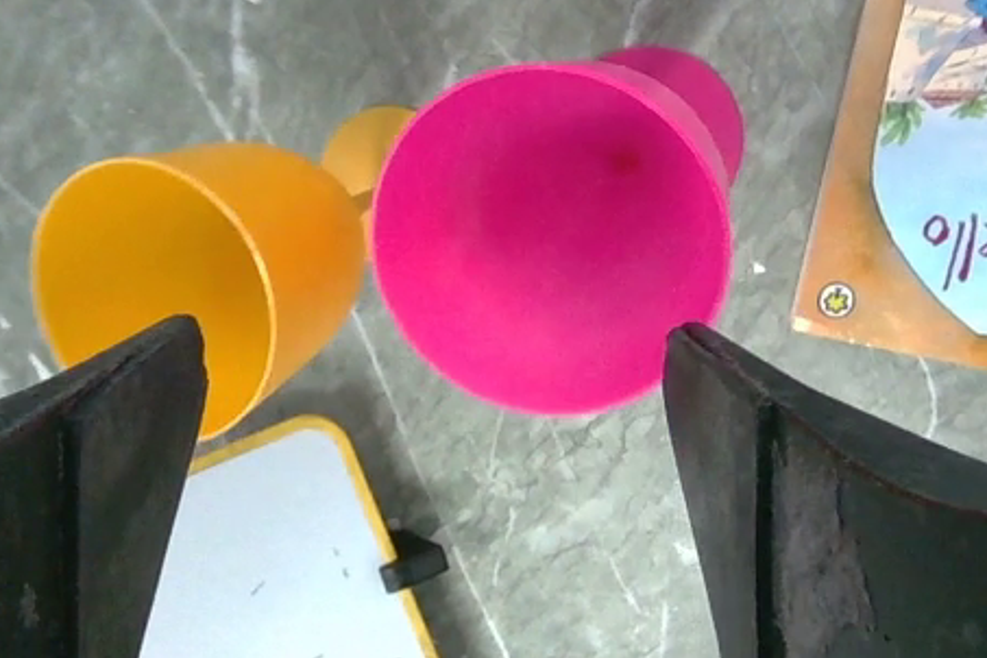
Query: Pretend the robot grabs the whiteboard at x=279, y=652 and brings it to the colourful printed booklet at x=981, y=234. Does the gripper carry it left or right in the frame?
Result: Right.
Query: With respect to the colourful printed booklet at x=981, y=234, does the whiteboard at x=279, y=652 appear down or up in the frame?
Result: Down.
